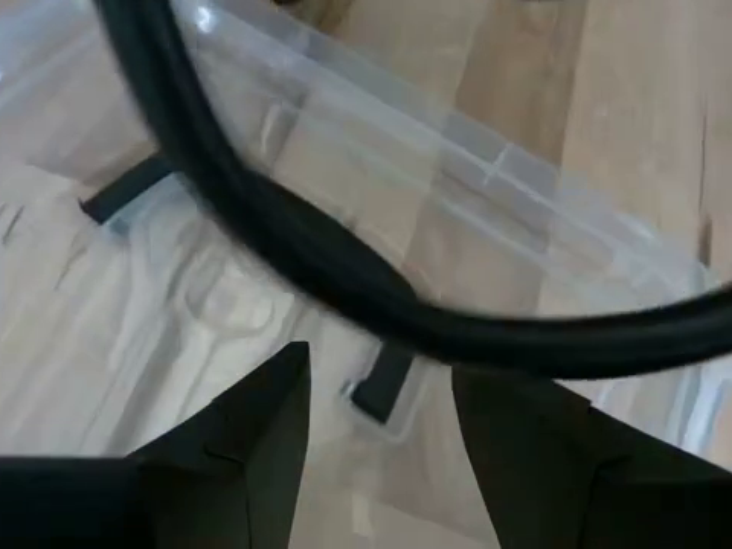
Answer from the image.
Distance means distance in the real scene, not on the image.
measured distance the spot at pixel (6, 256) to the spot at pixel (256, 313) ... 7.4 cm.
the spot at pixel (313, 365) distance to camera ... 13.8 cm.
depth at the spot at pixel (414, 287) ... 15.5 cm.
